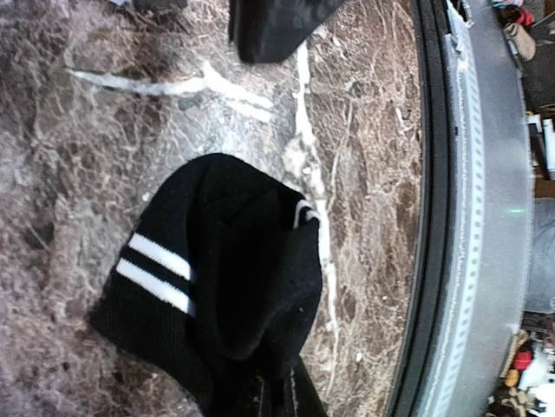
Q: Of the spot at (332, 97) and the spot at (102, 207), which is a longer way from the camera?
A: the spot at (332, 97)
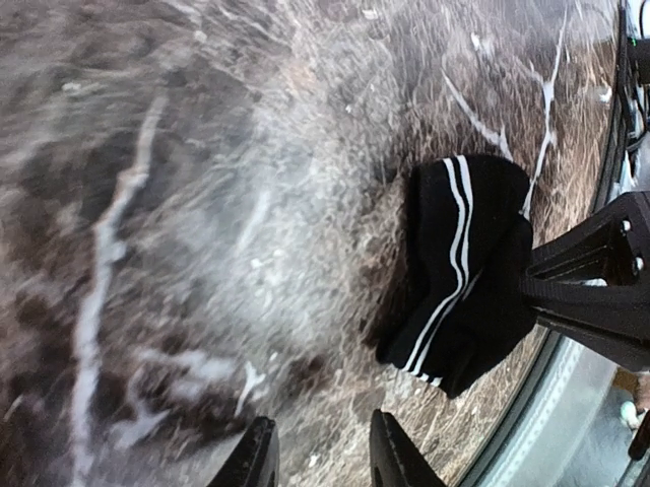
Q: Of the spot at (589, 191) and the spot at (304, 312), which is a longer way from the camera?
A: the spot at (589, 191)
